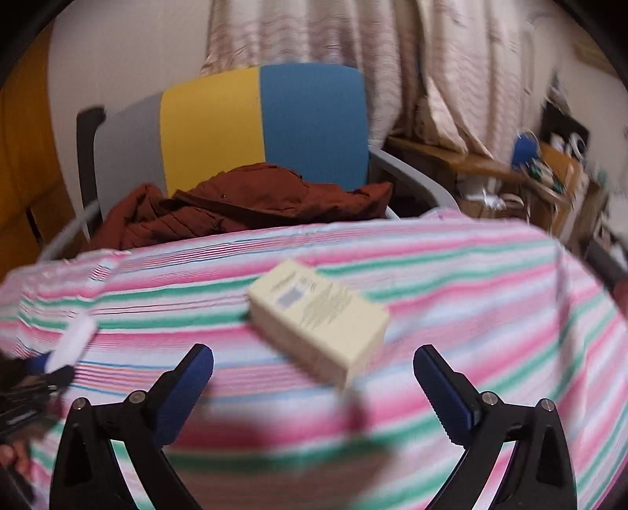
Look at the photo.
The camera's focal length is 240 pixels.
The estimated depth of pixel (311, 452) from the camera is 12.6 centimeters.
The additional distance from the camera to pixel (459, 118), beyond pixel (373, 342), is 60.1 centimeters.
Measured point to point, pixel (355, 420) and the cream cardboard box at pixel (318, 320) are 7.6 centimeters apart.
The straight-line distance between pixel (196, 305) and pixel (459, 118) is 117.2 centimeters.
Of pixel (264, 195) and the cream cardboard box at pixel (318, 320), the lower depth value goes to the cream cardboard box at pixel (318, 320).
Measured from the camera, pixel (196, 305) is 22.7 centimeters away.
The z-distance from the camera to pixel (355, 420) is 14.3 centimeters.
